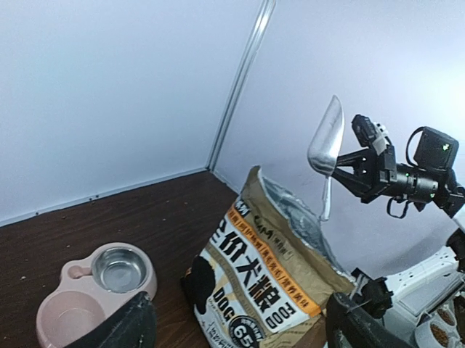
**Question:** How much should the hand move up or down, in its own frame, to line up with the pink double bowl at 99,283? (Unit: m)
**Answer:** It's 0.256 m down in the gripper's frame.

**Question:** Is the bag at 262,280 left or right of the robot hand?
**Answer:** Right, I think.

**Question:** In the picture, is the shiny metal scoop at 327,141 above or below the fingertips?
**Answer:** The shiny metal scoop at 327,141 appears above the fingertips in the picture.

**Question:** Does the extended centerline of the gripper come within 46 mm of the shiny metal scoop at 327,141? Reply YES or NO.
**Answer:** NO.

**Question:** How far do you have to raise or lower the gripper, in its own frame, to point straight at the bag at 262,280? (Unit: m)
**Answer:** Shift 0.168 m down.

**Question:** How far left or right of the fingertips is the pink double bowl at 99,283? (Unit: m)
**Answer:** Roughly 0.274 m to the left.

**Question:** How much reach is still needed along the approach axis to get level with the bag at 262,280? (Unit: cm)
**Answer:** Looks like 16.9 cm.

